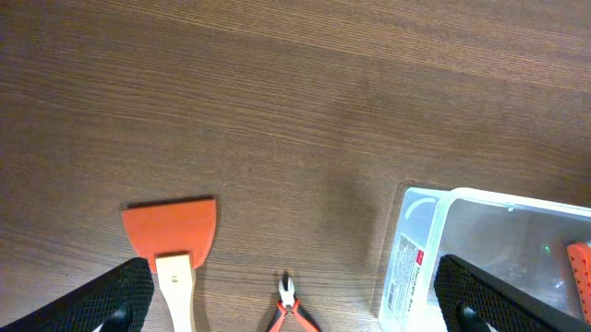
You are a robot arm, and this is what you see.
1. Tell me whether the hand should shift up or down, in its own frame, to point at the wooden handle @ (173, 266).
down
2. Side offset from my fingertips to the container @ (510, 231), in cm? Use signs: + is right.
24.8
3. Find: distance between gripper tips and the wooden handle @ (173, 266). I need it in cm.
25.8
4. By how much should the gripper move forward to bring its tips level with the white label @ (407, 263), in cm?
14.1
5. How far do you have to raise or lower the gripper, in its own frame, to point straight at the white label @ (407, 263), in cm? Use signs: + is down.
13.3
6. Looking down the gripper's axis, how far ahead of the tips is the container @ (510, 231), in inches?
8.1
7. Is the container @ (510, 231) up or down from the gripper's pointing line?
down
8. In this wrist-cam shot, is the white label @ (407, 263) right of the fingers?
yes
